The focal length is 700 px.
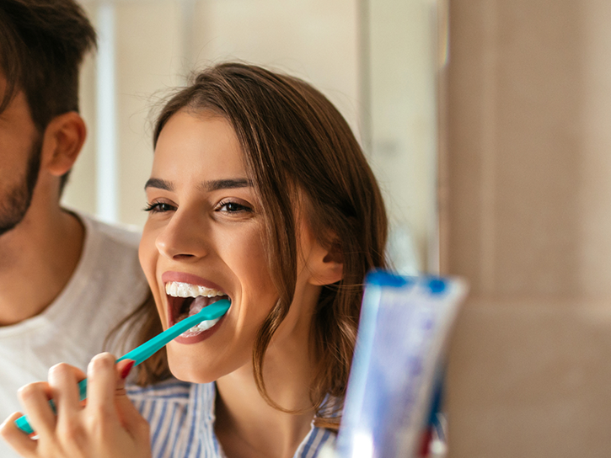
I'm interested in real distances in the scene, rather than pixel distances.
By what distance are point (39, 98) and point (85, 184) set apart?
4.4 inches

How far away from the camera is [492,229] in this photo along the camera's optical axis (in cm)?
40

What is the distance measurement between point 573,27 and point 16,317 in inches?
20.9

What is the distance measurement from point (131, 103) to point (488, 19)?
379mm

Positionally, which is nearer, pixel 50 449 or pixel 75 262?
pixel 50 449

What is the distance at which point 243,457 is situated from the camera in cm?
55

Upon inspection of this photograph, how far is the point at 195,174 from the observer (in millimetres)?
478

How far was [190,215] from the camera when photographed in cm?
47

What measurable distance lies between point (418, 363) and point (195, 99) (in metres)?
0.29

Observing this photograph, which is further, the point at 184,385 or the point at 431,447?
the point at 184,385

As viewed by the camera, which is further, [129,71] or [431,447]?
[129,71]

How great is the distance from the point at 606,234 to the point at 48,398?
0.34 m

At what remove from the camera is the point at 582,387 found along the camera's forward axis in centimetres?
40

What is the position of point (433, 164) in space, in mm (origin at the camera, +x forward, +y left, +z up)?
(416, -71, 37)

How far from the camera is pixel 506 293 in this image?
400 millimetres

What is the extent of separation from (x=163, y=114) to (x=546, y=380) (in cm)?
32

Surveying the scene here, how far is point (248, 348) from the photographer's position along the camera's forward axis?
50cm

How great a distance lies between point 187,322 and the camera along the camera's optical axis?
459 mm

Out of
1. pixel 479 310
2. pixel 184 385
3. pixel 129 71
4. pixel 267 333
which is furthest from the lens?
pixel 129 71

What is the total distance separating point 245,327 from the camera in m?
0.49

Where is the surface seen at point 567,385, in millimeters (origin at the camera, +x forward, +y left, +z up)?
(397, -135, -82)

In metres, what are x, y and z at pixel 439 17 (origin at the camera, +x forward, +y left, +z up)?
(0.41, -0.07, 0.12)

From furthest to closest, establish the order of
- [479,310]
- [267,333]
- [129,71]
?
[129,71]
[267,333]
[479,310]
